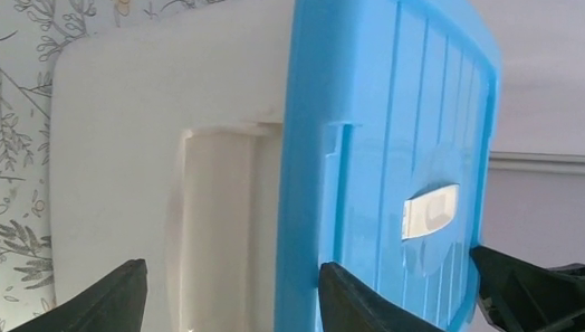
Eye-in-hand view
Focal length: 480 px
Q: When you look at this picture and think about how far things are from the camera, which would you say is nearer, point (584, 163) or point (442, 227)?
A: point (442, 227)
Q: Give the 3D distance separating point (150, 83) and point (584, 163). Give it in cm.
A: 87.9
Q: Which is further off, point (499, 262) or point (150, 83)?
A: point (499, 262)
